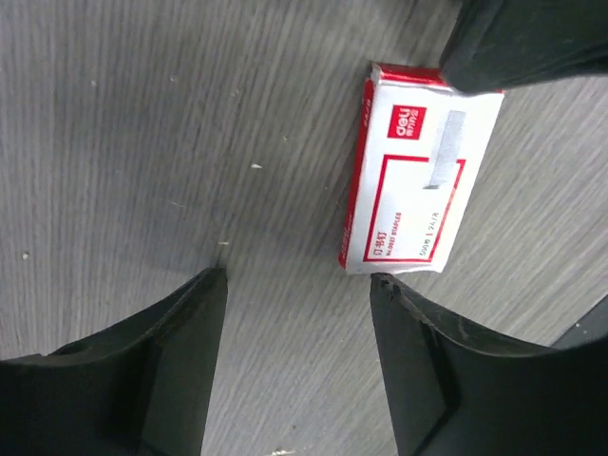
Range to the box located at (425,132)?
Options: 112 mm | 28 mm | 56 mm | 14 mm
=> 112 mm
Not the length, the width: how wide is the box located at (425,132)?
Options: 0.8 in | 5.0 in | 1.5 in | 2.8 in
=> 1.5 in
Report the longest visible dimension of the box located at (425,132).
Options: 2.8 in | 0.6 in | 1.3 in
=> 2.8 in
